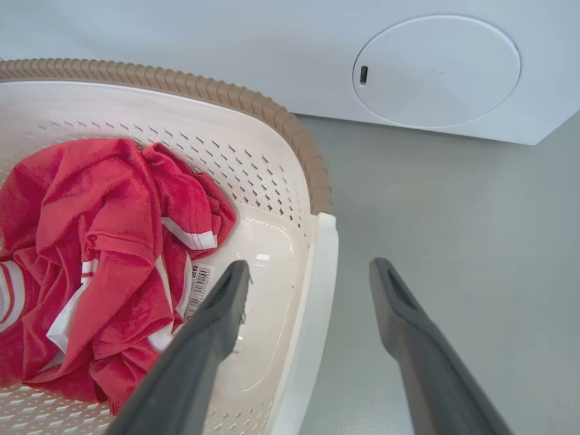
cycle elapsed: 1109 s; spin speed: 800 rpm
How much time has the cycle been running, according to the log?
1109 s
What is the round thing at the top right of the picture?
It is a round white cover with a small dark slot, set in a white panel.
Of the round cover at (437,72) and the spot at (492,197), which sits deeper in the scene?
the spot at (492,197)
What's the camera depth reading for the spot at (249,203), in inches? Round it.
about 10 inches
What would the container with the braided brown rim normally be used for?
Holding laundry
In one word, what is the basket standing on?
Floor
Farther one, the white washing machine at (280,49) or the spot at (545,181)?
the spot at (545,181)
Depth estimate for the spot at (216,166), please. (in inches) Round it.
about 9 inches
